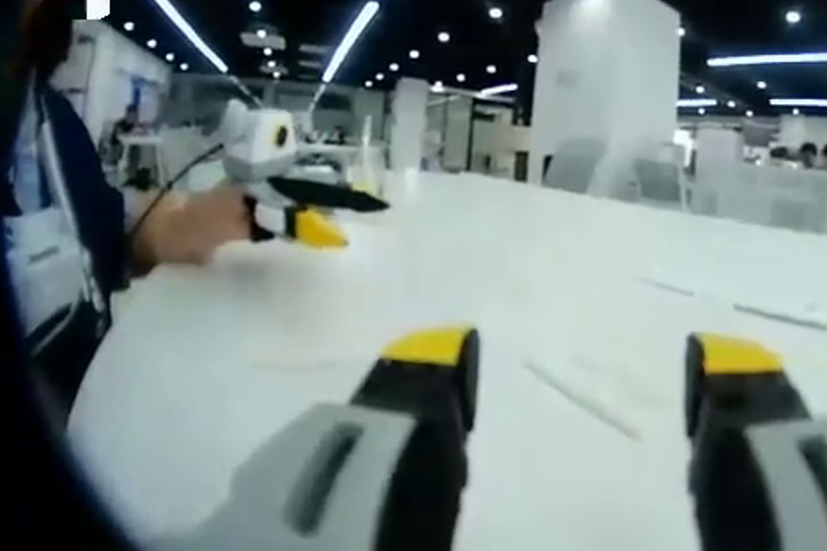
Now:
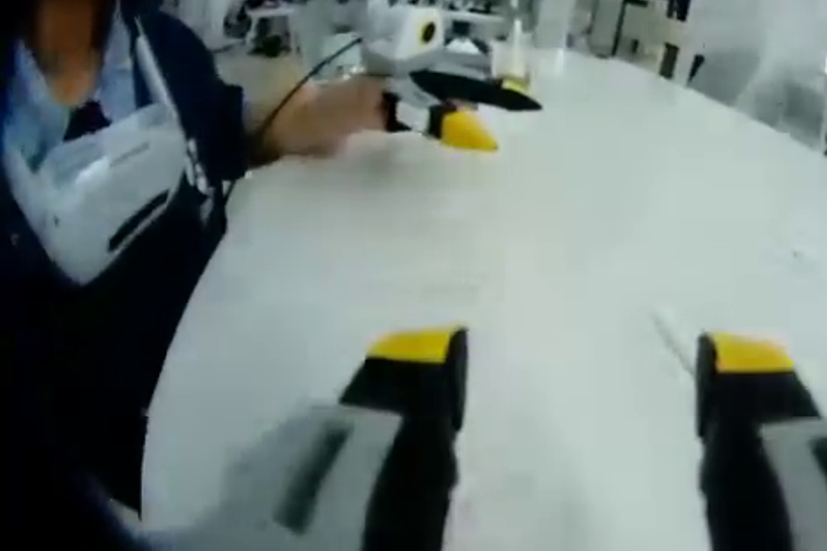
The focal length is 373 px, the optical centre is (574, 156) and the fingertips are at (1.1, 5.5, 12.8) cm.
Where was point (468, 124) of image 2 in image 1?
[321, 222]
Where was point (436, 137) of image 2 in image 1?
[293, 237]
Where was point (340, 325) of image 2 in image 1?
[235, 411]
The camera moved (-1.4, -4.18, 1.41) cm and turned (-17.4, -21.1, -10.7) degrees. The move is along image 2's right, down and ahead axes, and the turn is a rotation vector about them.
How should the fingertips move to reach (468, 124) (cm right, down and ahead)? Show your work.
In image 1: (321, 222)
Lens distortion: noticeable, but triangulation still works here
Corrected for the turn = (321, 222) rotated by (17.4, 21.1, 10.7) degrees = (490, 76)
Disparity in y = 76 − 124 = -48 px
Pixels from centre = 76 − 156 = -80 px
Depth = (focal length × move down − pixels from centre × move ahead) / disparity = (373 × (-4.18) − (-80) × 1.41) / (-48) = (-1559.14 − (-112.8)) / (-48) = -1446.34 / (-48) = 30.1 cm
Right of the camera ≈ -8.9 cm
Down from the camera ≈ -2.7 cm
Offset = (right, down, depth) − fingertips = (-8.9, -2.7, 30.1) − (1.1, 5.5, 12.8) = (-10.0, -8.2, 17.3) cm
Would closing now pinch that exact spot? no
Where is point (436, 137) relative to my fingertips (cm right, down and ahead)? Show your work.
In image 1: (293, 237)
Lens distortion: too large to triangulate
Depth by eye ≈ 29.7 cm
Right of the camera ≈ -11.6 cm
Down from the camera ≈ -1.6 cm
Offset = (right, down, depth) − fingertips = (-11.6, -1.6, 29.7) − (1.1, 5.5, 12.8) = (-12.7, -7.1, 16.9) cm
Would closing now pinch that exact spot? no
